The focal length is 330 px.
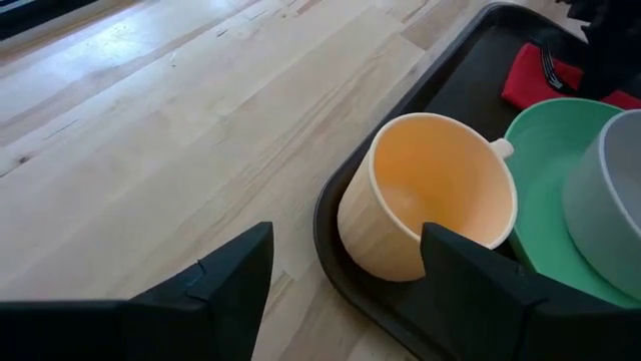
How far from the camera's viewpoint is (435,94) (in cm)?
33.2

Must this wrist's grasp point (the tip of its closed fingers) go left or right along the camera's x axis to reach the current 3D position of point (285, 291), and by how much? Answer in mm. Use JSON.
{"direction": "left", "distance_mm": 35}

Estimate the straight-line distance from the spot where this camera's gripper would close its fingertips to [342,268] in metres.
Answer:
0.121

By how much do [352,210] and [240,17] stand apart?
0.259 m

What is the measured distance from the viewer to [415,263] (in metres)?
0.177

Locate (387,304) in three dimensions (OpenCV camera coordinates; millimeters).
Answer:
(45, 84, 226)

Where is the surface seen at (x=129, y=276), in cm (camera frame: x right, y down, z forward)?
(-12.4, 6.0, 20.7)

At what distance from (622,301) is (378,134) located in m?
0.245

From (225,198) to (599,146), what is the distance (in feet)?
0.910

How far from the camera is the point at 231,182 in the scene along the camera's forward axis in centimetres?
25.1

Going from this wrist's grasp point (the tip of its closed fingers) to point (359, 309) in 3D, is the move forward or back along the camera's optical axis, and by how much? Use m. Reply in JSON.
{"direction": "forward", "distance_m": 0.105}

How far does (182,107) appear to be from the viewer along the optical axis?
27.4cm

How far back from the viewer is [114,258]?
0.210 meters

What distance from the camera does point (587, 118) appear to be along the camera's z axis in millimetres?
320

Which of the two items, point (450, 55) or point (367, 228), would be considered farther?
point (450, 55)

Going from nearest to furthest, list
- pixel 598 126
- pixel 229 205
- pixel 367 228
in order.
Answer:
pixel 367 228 < pixel 229 205 < pixel 598 126

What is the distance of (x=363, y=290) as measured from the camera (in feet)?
0.735

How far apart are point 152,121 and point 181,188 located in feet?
0.218

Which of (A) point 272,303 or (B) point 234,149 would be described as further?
(B) point 234,149

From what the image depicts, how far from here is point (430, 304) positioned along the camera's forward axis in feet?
0.760

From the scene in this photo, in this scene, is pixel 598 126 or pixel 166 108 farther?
pixel 598 126

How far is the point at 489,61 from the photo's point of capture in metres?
0.378

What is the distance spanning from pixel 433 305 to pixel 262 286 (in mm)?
178

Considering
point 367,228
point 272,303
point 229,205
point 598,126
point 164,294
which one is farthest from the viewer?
point 598,126

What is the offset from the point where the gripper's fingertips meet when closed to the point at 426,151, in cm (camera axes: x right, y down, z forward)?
(5.9, -4.0, 10.7)

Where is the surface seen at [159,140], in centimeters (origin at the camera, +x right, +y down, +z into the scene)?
(-12.9, -3.4, 25.6)

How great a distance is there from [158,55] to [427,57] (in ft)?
0.914
